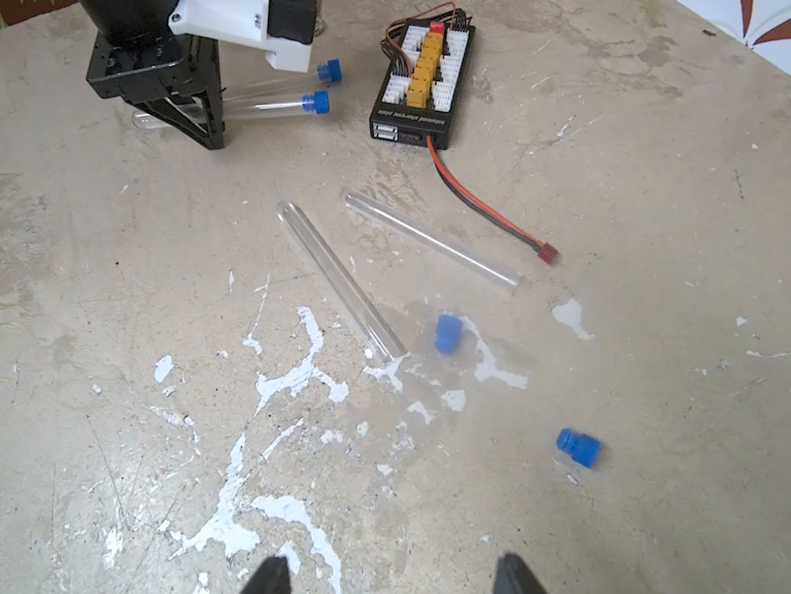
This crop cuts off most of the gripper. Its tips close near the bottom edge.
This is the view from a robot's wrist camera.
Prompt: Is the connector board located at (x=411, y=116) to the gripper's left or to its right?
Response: Right.

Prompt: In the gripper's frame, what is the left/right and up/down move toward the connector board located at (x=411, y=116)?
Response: 1.6 cm right, then 6.6 cm up.

